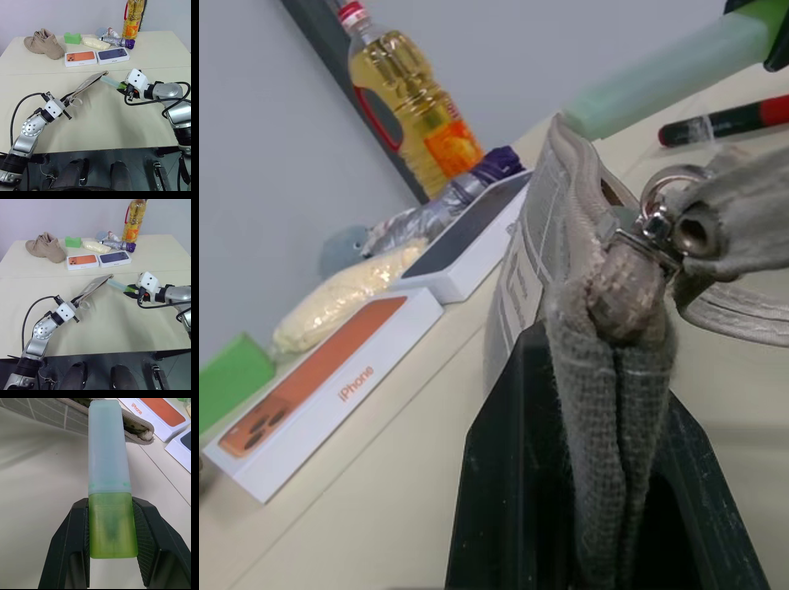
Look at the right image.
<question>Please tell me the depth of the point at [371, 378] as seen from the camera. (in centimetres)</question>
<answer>33.0cm from the camera.</answer>
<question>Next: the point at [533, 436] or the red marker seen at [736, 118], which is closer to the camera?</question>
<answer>It's the point at [533, 436].</answer>
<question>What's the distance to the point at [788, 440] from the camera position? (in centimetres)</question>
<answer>Depth: 12.7cm.</answer>
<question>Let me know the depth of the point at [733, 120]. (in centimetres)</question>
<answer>The point at [733, 120] sits about 33.1cm away.</answer>
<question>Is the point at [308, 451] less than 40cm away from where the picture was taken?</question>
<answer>Yes.</answer>
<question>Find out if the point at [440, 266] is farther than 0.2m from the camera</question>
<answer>Yes.</answer>
